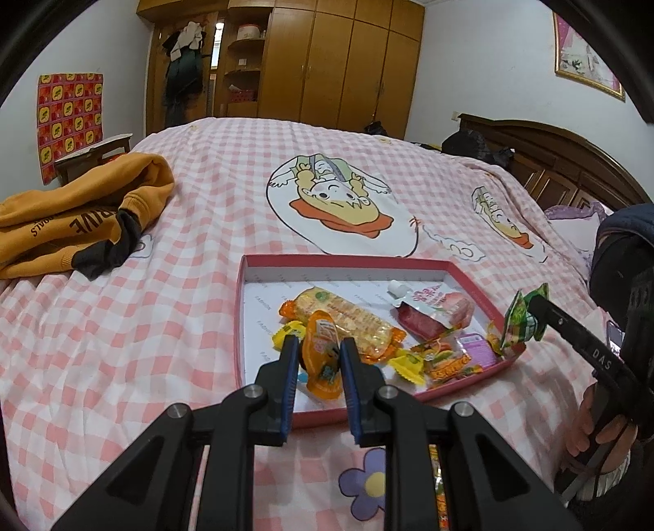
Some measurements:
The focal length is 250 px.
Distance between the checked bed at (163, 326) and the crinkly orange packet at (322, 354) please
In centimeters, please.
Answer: 14.2
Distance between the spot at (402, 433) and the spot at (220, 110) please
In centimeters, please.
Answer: 304.6
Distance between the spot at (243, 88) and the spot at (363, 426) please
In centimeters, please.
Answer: 305.1
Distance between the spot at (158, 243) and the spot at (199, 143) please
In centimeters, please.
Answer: 34.6
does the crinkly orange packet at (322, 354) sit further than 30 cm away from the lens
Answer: no
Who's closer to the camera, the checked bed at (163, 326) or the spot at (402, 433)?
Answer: spot at (402, 433)
